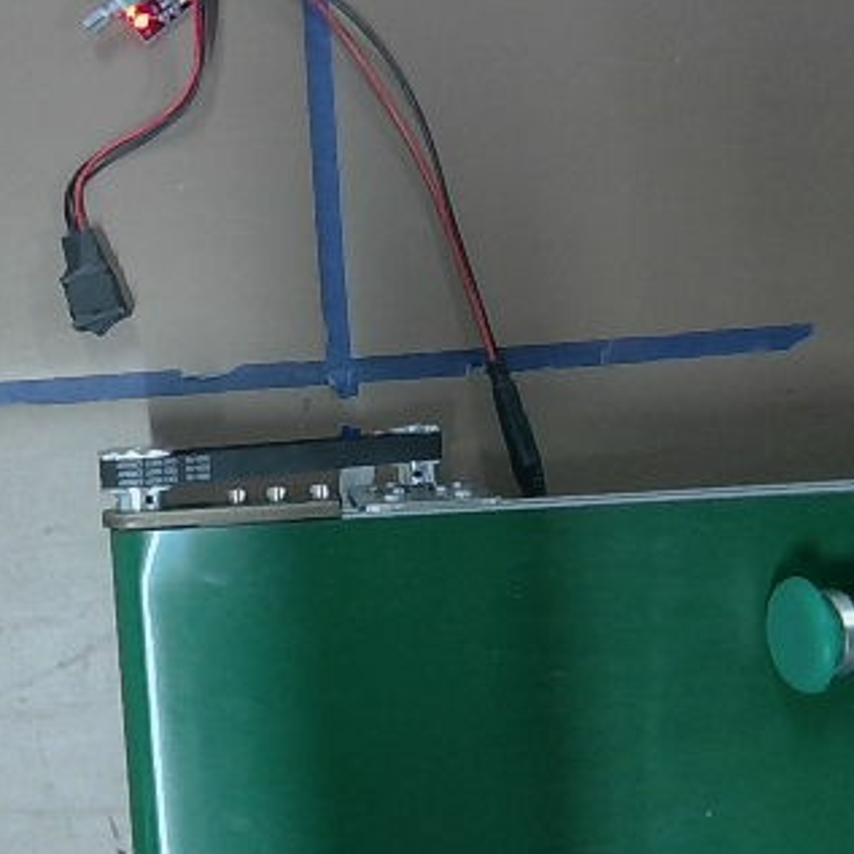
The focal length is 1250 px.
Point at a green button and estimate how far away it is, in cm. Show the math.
Location: (806, 634)
Endpoints: (805, 580), (805, 691)
Span in pixels = 691 - 580 = 111 px
Real span: about 3.8 cm
Distance from the camera = focal length * real span / span in pixels = 1250 * 3.8 / 111 = 42.8 cm
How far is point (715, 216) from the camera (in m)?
0.485
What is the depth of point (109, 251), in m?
0.485
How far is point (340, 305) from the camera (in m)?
0.488
